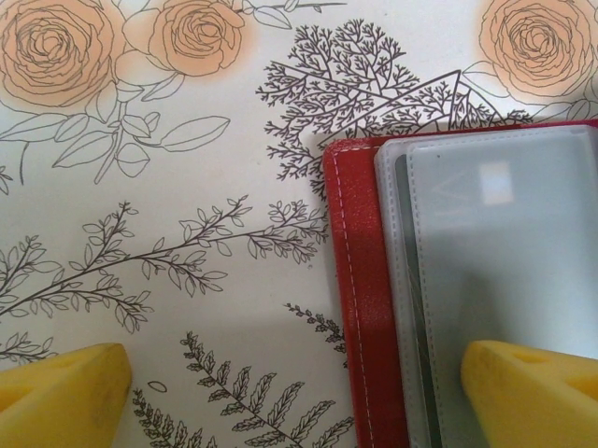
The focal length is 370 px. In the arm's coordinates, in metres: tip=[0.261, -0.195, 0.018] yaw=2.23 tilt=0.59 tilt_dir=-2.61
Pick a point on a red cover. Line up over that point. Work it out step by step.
Red cover: pixel (360, 280)
Where the gripper would land: (307, 352)
Offset right in the picture ≈ 0.014 m
Offset up in the picture ≈ 0.020 m
Picture right, in the arm's axes = (cos(yaw), sin(yaw)) = (cos(2.23), sin(2.23)) = (-0.612, 0.790)
Picture up, in the arm's axes = (-sin(yaw), cos(yaw)) = (-0.790, -0.612)
Move = offset right · picture right + offset up · picture up = 0.014 · (-0.612, 0.790) + 0.020 · (-0.790, -0.612) = (-0.024, -0.001) m
Target = tip + move = (0.261, -0.195) + (-0.024, -0.001) = (0.237, -0.196) m
Distance to move = √((-0.024)² + (-0.001)²) = 0.024 m
Lined up to begin with (within 0.02 m)? 0.024 ≥ 0.02, so no
